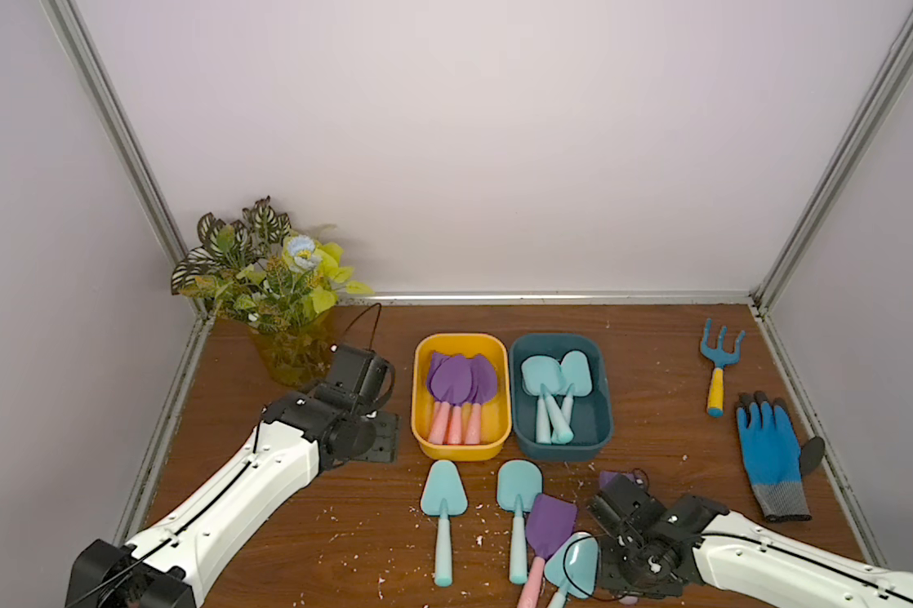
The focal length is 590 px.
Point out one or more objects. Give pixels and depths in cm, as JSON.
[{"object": "dark teal storage box", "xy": [594, 422], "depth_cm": 102.7}, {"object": "teal shovel eleventh", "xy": [575, 366], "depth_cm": 108.9}, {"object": "purple shovel pink handle", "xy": [481, 375], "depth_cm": 109.0}, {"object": "blue yellow garden rake", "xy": [719, 357], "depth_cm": 112.7}, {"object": "blue grey garden glove", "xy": [778, 461], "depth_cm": 97.9}, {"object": "potted green plant vase", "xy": [287, 287], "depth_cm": 99.0}]
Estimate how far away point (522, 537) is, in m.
0.890
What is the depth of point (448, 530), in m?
0.905
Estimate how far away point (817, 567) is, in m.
0.504
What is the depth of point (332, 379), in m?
0.663
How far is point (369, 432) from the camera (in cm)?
73.7
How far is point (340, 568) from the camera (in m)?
0.882
